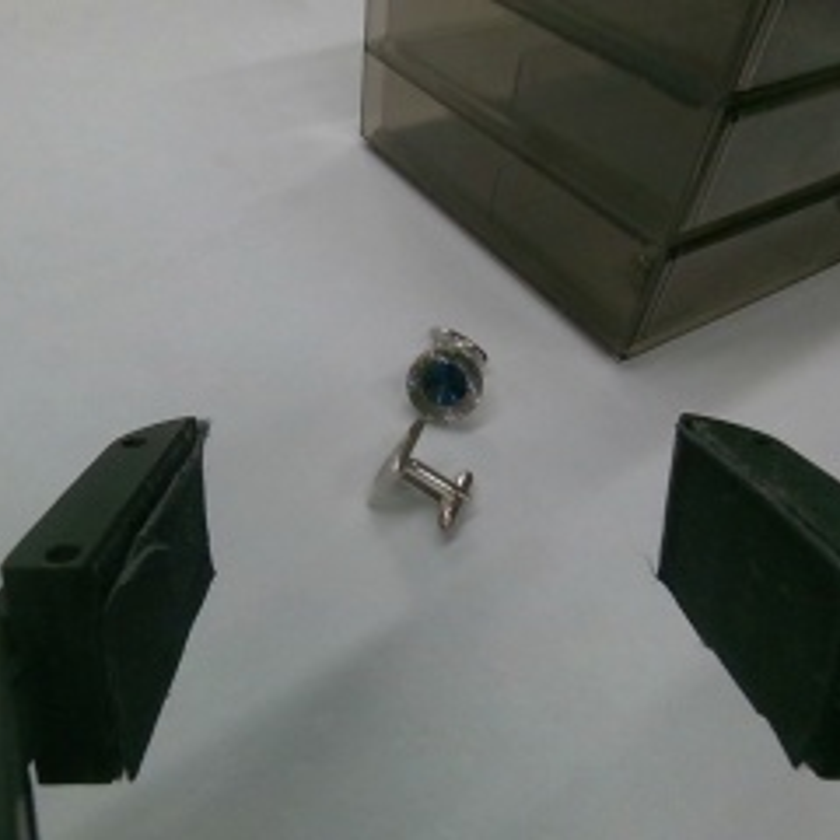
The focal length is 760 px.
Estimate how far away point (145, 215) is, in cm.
23.2
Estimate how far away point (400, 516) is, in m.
0.167
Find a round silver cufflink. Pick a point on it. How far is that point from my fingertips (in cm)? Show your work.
Where the fingertips would meet: at (429, 470), depth ≈ 11.4 cm
Round silver cufflink: at (442, 379), depth ≈ 18.1 cm
Ahead = object depth - fingertip depth = 18.1 - 11.4 = 6.7 cm
Right of the fingertips ≈ 0.9 cm
Down from the fingertips ≈ -1.7 cm
Distance = sqrt(ahead^2 + right^2 + down^2) = sqrt(6.7^2 + 0.9^2 + (-1.7)^2) = 7.0 cm
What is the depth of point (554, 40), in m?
0.184
